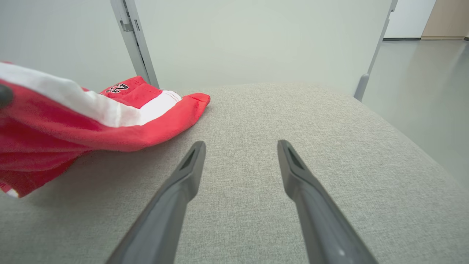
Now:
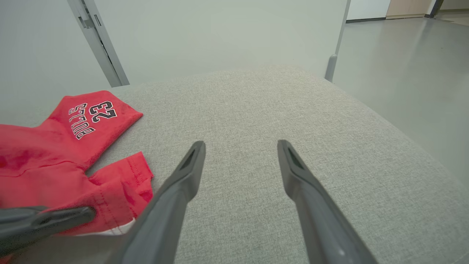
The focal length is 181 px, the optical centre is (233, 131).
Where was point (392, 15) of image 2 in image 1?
[428, 35]
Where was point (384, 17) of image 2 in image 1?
[420, 37]
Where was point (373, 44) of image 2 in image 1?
[406, 64]
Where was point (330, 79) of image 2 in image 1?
[360, 98]
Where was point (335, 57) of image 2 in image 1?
[366, 76]
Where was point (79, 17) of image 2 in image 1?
[120, 20]
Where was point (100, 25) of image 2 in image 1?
[139, 30]
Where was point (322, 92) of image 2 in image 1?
[358, 117]
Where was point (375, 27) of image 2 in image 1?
[409, 47]
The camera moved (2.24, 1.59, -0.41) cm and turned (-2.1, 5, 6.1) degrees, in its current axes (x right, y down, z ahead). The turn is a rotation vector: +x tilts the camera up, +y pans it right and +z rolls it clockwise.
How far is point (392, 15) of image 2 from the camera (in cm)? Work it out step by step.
Match in image 1: (428, 35)
Lens distortion: too large to triangulate
Depth by eye ≈ 295.3 cm
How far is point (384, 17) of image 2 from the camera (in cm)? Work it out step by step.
Match in image 1: (420, 37)
Lens distortion: too large to triangulate
Depth by eye ≈ 295.9 cm
